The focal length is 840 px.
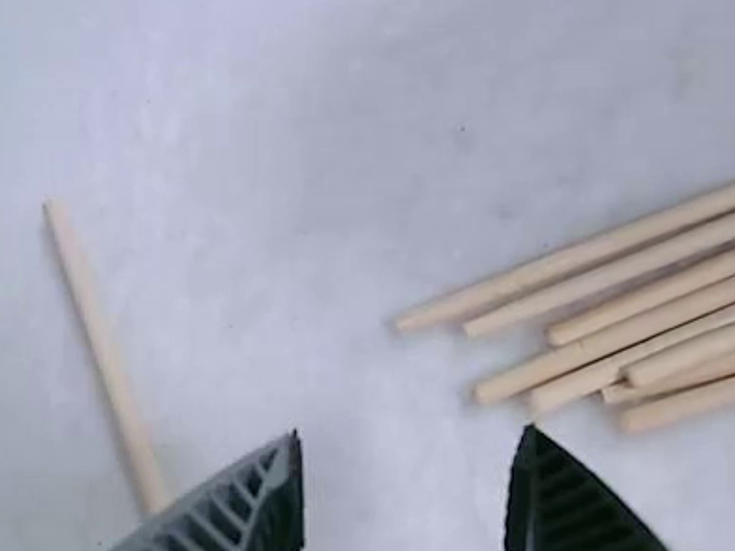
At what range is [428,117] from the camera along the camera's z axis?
0.23 m

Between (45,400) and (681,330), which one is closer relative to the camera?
(681,330)

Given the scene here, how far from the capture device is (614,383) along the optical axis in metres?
0.18

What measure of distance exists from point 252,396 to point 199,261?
41mm

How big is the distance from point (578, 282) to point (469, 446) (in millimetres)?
45

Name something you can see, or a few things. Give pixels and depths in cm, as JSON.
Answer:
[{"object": "lone chopstick", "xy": [105, 355], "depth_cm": 21.1}]

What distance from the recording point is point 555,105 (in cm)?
21.8

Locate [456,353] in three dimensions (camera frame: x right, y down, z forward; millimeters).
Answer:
(21, 18, 196)

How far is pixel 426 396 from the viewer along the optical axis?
0.632 feet

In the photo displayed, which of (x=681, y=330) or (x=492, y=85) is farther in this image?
(x=492, y=85)

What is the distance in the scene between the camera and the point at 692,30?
21.9 centimetres

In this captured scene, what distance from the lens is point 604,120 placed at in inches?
8.40

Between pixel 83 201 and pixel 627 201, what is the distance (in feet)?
0.48

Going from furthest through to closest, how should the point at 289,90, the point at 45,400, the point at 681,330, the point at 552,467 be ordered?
the point at 289,90 > the point at 45,400 > the point at 681,330 > the point at 552,467

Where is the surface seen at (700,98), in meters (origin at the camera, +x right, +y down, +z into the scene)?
(0.081, -0.043, 0.210)

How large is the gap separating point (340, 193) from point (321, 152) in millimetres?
14

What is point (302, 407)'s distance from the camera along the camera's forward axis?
198 millimetres

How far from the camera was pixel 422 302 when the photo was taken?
0.20 m
